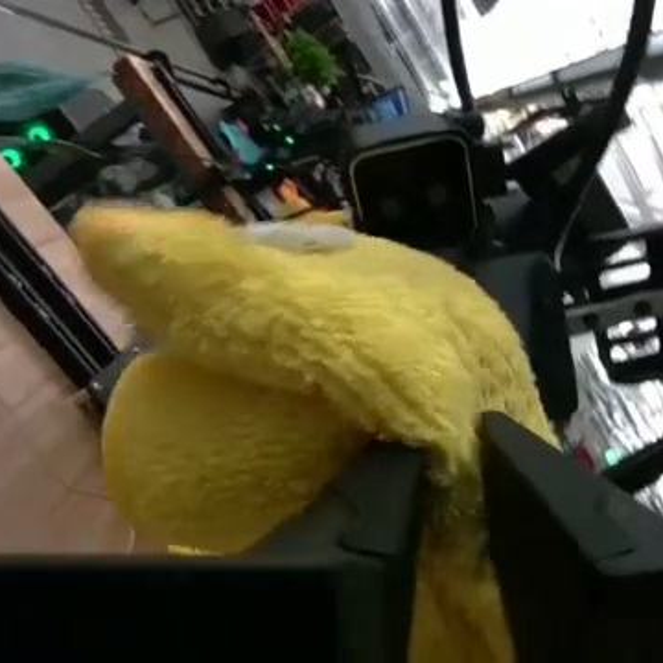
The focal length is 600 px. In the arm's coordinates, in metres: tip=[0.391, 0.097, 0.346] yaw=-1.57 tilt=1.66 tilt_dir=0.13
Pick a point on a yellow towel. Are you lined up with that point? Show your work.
Yellow towel: at (312, 369)
Where the gripper would land if it went straight down: left of the picture
Gap right in the picture ≈ -0.028 m (as if seen from straight overhead; perspective puts the point's pixel right of the landing spot)
Gap up in the picture ≈ -0.016 m
Picture right, in the arm's axes = (cos(yaw), sin(yaw)) = (cos(-1.57), sin(-1.57)) = (0.001, -1.000)
Picture up, in the arm's axes = (-sin(yaw), cos(yaw)) = (1.000, 0.001)
Move = gap right × picture right + gap up × picture up = -0.028 × (0.001, -1.000) + (-0.016) × (1.000, 0.001) = (-0.016, 0.028) m
Goal = tip + move = (0.391, 0.097) + (-0.016, 0.028) = (0.375, 0.125) m
Length of the move = √((-0.016)² + 0.028²) = 0.032 m
Lined up (within 0.02 m)? 0.032 ≥ 0.02, so no
